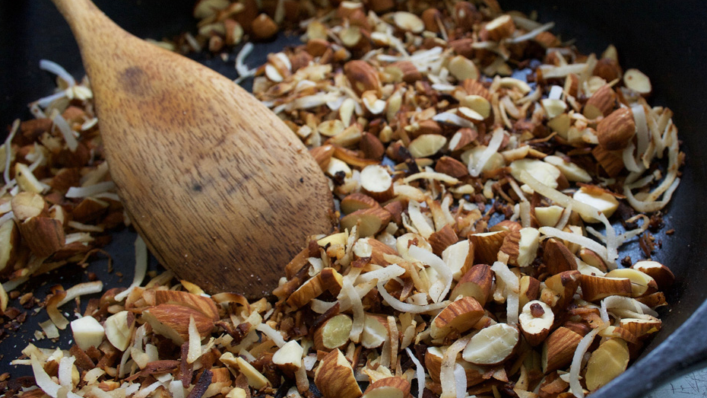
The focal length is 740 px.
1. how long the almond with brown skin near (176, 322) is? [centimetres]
1.8 centimetres
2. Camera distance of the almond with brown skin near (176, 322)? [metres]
0.185 metres
